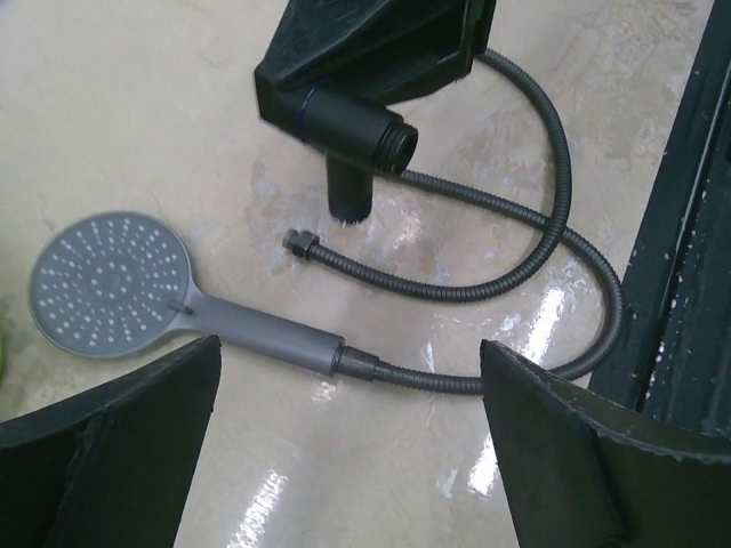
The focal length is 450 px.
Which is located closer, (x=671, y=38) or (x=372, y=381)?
(x=372, y=381)

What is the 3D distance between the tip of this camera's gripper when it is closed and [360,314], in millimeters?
213

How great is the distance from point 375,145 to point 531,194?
280 millimetres

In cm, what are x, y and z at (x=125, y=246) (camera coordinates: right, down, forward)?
(-19.6, -2.5, 35.0)

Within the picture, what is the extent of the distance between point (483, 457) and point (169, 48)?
1.618 ft

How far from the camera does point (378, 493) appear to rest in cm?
31.5

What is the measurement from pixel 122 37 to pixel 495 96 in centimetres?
39.5

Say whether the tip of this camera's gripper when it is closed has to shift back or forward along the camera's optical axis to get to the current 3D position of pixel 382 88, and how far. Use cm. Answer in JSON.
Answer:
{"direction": "forward", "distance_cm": 4.3}

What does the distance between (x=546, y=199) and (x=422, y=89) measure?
9.19 inches

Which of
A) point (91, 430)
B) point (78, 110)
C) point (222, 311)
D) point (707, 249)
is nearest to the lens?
point (91, 430)

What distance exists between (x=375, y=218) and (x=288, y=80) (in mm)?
232

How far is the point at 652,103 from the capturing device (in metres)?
0.433

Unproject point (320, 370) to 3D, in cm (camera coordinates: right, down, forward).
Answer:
(-3.7, 6.6, 31.6)

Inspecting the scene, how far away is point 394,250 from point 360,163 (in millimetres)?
217

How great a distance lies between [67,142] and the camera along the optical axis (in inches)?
16.59

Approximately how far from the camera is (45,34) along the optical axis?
0.470 metres

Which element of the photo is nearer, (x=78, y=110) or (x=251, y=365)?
(x=251, y=365)

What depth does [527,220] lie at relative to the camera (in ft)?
1.248

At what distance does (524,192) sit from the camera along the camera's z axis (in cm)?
39.9

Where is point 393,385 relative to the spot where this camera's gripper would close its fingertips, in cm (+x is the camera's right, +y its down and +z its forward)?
(2.3, 5.3, 17.1)

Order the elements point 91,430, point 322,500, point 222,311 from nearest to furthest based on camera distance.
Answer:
point 91,430, point 322,500, point 222,311

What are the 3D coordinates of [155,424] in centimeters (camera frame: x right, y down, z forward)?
(-5.1, 3.4, 10.4)

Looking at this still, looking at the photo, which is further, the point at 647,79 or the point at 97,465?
the point at 647,79

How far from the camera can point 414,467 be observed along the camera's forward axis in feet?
1.053

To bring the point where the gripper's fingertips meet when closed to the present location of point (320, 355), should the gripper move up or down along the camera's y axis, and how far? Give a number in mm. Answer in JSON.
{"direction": "down", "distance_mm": 31}

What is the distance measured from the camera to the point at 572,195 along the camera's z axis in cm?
39.8

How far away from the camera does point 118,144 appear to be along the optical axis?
42.0cm
